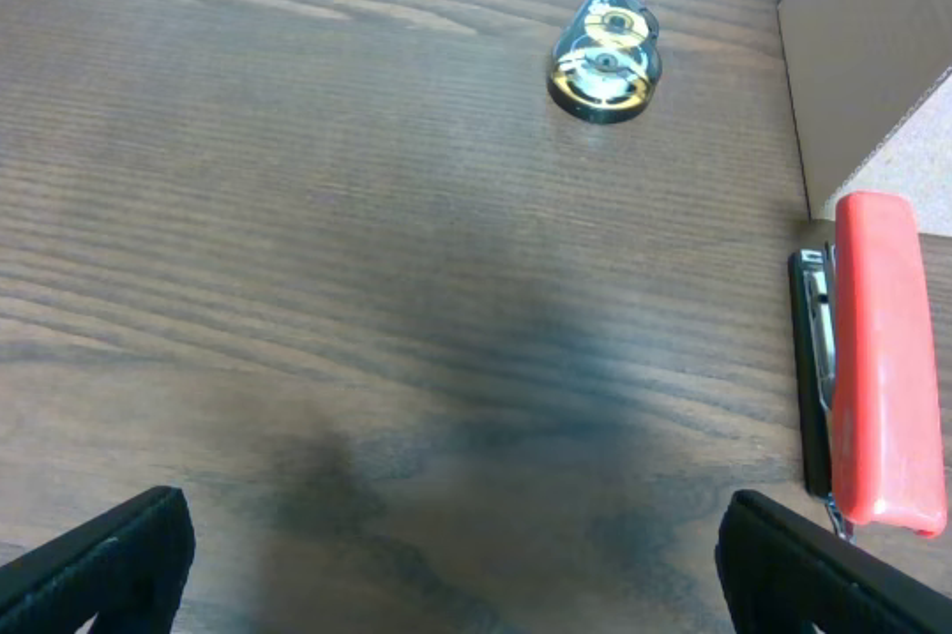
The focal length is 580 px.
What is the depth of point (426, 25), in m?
0.270
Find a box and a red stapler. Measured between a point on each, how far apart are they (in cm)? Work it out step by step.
Box: pixel (899, 60), depth ≈ 18.2 cm
Red stapler: pixel (861, 301), depth ≈ 16.4 cm
Offset across the image ≈ 8.2 cm
Depth offset = 18.2 - 16.4 = 1.8 cm
Total distance = sqrt(offset across the image^2 + depth offset^2) = sqrt(8.2^2 + 1.8^2) = 8.4 cm
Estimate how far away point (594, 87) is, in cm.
23.8
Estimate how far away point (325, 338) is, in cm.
19.5
